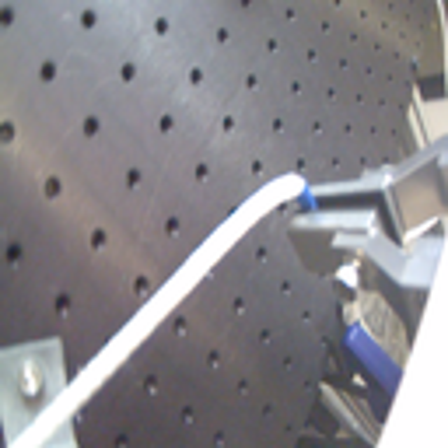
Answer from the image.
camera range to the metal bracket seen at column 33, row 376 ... 122 mm
